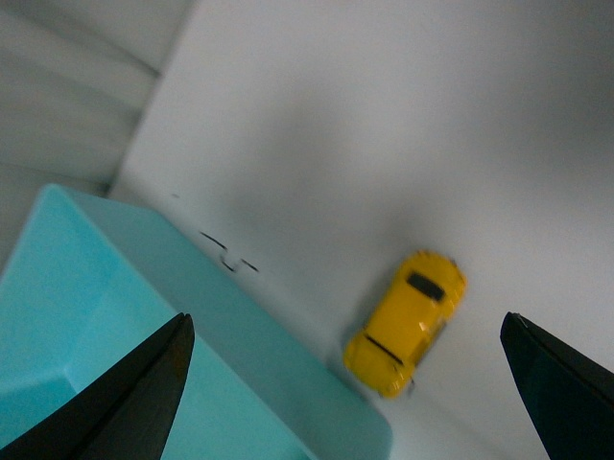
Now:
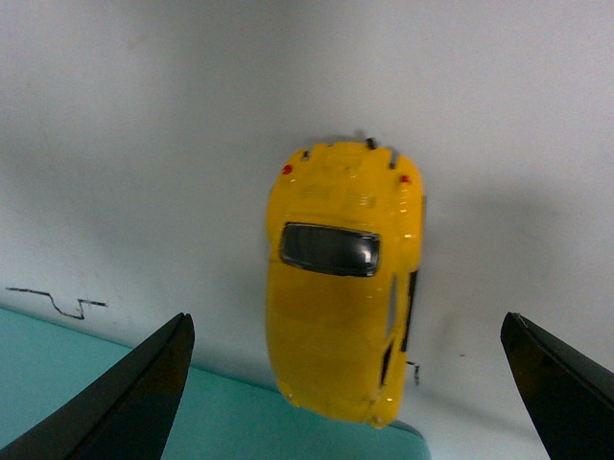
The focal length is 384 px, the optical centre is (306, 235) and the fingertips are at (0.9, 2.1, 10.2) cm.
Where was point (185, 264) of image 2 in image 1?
[327, 272]
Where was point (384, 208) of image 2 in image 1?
[449, 287]
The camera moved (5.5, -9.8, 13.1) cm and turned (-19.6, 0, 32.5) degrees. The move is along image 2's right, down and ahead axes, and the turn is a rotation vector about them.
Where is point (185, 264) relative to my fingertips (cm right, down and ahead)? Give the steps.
Match in image 1: (327, 272)
Lens distortion: small
Corrected for the turn = (327, 272) rotated by (19.6, 0, -32.5) degrees = (307, 128)
Disparity in y = 128 - 264 = -136 px
Pixels from centre = 128 - 235 = -107 px
Depth = (focal length * move down - pixels from centre * move ahead) / disparity = (384 * (-9.8) - (-107) * 13.1) / (-136) = (-3763.2 - (-1401.7)) / (-136) = -2361.5 / (-136) = 17.4 cm
Right of the camera = (x - centre x) * depth / focal length = (185 - 306) * 17.4 / 384 = -5.5 cm
Down from the camera = (y - centre y) * depth / focal length = (264 - 235) * 17.4 / 384 = 1.3 cm
From the fingertips = (right, down, depth) - fingertips = (-5.5, 1.3, 17.4) - (0.9, 2.1, 10.2) = (-6.4, -0.8, 7.2) cm
Would the fingertips close on that exact spot? no
